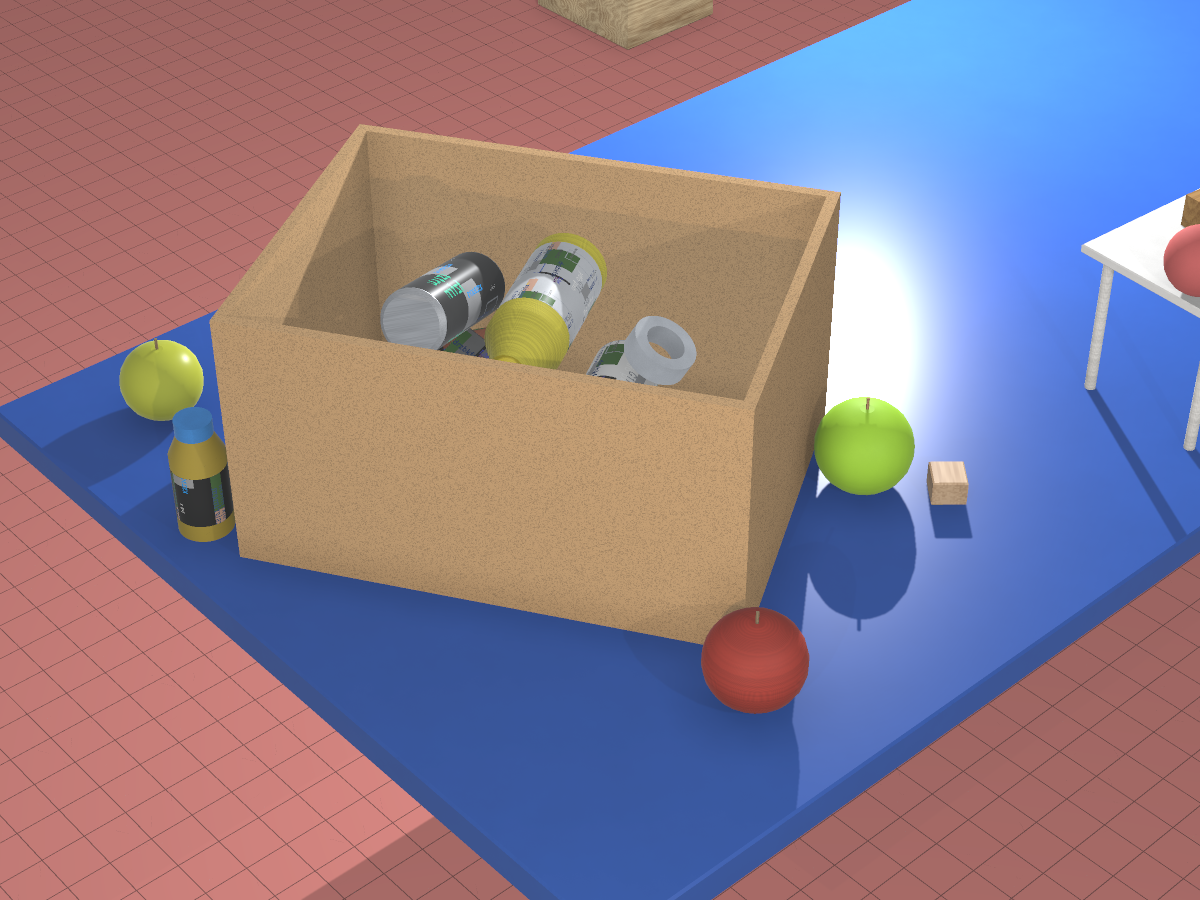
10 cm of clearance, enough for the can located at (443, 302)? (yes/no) Yes
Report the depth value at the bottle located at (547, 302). Roughly 170 cm
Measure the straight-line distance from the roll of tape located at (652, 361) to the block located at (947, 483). Roughly 27 cm
